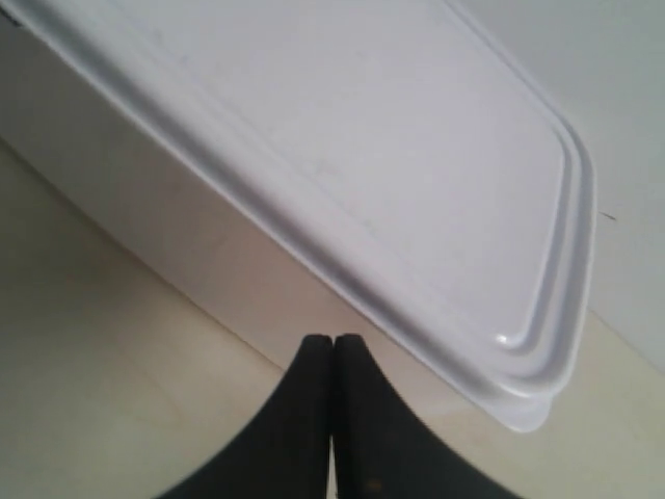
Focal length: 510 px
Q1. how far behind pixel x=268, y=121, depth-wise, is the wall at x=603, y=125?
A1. That's about 0.08 meters.

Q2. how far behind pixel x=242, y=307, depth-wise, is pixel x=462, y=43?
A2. That's about 0.03 meters.

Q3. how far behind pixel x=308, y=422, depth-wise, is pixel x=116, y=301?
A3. That's about 0.07 meters.

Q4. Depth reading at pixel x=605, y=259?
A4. Around 0.24 meters.

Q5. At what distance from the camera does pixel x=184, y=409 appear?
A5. Estimated at 0.14 meters.

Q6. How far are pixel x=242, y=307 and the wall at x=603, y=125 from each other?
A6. That's roughly 0.15 meters.

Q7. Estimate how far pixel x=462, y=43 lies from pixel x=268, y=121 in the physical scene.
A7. About 0.10 meters.

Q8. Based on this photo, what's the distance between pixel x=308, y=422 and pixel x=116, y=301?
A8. I get 0.09 meters.

